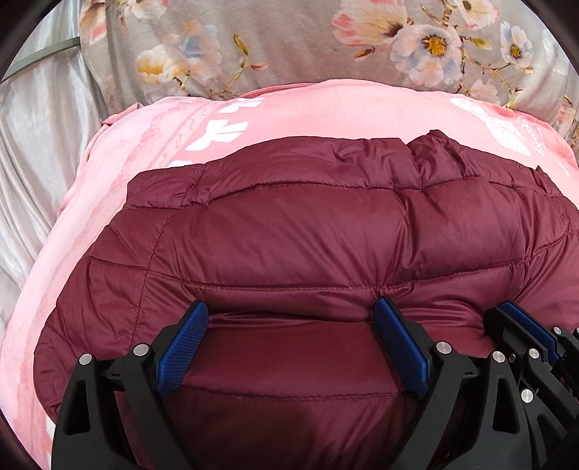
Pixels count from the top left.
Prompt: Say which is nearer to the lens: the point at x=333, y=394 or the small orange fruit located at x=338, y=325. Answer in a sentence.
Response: This photo doesn't show any small orange fruit.

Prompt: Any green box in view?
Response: Nope

Prompt: Where in the image do you see the quilted maroon puffer jacket, and how far from the camera (in inches)?
Response: x=325, y=231, 4.5 inches

